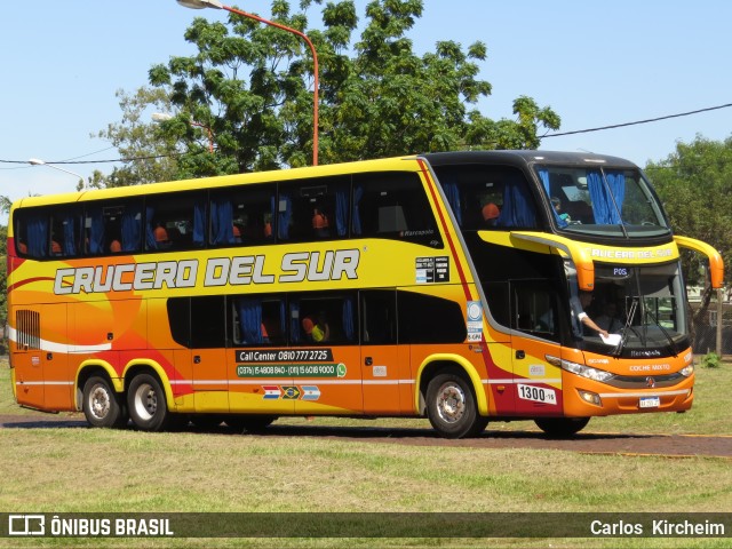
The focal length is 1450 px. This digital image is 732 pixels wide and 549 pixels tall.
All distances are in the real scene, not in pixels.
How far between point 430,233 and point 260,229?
3.69 meters

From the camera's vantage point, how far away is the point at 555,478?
15.8m

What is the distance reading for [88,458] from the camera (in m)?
19.4

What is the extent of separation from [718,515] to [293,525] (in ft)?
12.7

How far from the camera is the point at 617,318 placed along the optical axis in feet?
69.2

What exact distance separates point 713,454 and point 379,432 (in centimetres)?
874

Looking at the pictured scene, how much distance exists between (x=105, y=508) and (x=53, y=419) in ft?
65.5

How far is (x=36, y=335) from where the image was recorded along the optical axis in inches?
1129

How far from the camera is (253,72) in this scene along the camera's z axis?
4731 cm

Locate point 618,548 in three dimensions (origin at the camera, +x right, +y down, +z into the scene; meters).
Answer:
(2.02, 2.19, 11.60)

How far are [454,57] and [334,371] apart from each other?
26.7 m

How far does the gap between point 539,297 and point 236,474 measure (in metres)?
6.22

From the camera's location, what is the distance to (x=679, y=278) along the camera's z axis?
22.0 metres

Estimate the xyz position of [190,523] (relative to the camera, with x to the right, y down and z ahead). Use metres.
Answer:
(-1.64, 2.32, 13.52)

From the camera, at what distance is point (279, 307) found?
80.4 feet

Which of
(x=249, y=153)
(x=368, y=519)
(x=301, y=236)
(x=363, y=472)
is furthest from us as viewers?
(x=249, y=153)

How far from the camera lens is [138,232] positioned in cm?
2655

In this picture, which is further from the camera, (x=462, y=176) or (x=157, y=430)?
(x=157, y=430)

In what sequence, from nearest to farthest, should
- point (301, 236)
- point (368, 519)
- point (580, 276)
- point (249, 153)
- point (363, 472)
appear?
1. point (368, 519)
2. point (363, 472)
3. point (580, 276)
4. point (301, 236)
5. point (249, 153)

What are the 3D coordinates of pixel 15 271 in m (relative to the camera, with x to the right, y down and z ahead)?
(-7.03, -0.06, 29.05)

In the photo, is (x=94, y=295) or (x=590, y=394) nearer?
(x=590, y=394)

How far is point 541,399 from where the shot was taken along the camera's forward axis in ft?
69.8
